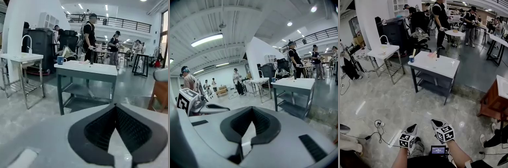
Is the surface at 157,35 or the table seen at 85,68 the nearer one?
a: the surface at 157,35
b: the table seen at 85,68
b
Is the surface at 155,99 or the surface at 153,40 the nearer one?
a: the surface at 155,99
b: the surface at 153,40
a
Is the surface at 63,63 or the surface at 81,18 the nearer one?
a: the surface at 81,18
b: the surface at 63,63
b
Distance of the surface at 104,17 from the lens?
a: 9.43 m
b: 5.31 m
b
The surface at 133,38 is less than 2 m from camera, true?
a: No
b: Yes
a
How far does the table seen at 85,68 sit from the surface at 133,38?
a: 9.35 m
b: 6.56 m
b
